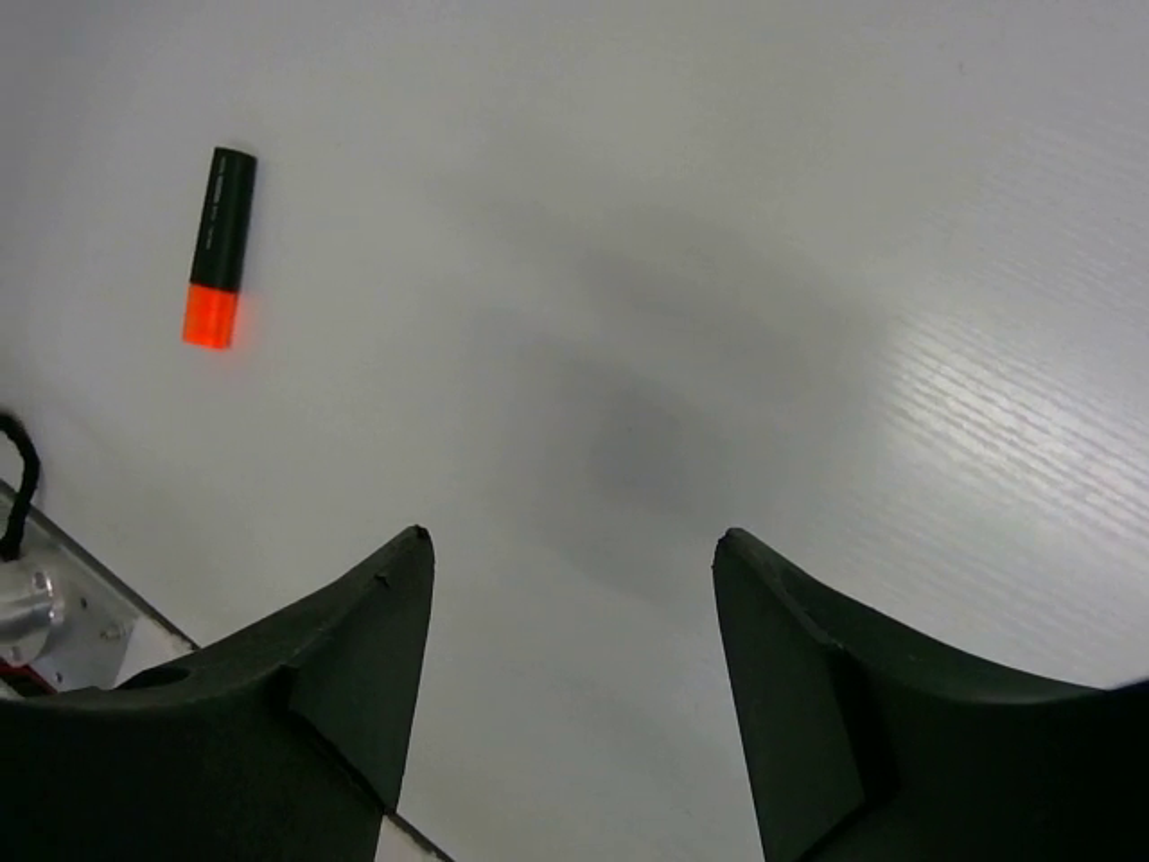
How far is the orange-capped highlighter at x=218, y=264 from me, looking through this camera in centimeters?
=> 36.8
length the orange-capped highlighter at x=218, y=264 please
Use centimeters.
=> 10.2
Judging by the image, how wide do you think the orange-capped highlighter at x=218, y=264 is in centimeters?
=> 2.4
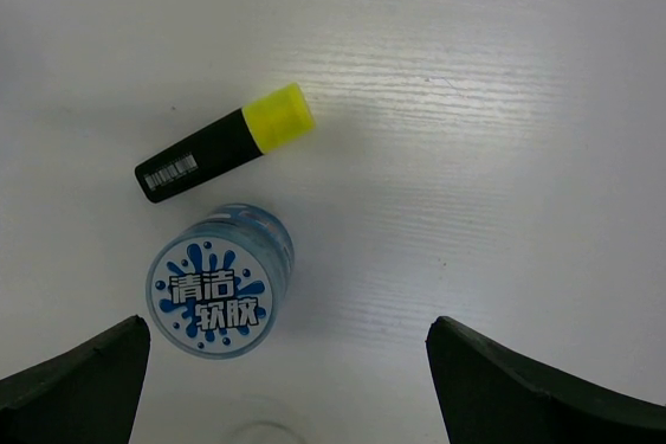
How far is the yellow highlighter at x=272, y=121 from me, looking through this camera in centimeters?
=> 24.4
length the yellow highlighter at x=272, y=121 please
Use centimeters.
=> 10.4
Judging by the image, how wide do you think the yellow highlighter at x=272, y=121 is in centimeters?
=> 2.5
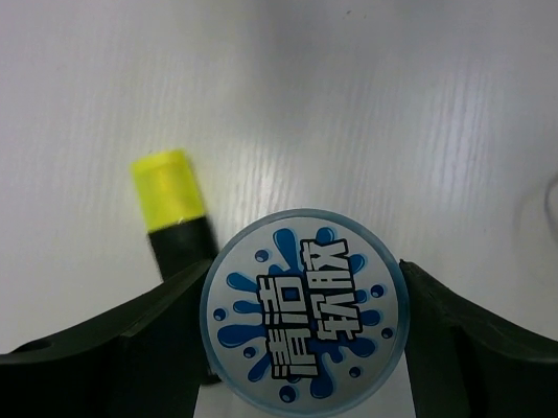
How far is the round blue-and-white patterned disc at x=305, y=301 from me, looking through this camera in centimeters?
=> 12.0
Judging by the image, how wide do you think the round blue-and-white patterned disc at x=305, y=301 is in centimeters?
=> 6.1
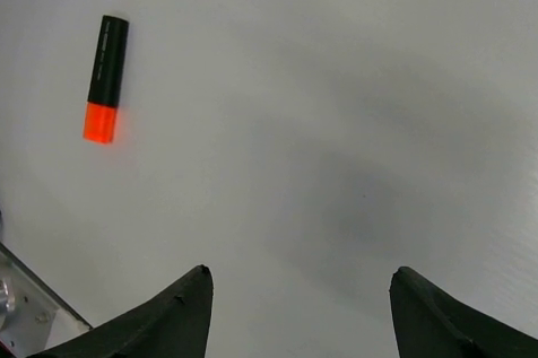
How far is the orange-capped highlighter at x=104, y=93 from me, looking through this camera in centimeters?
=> 36.8
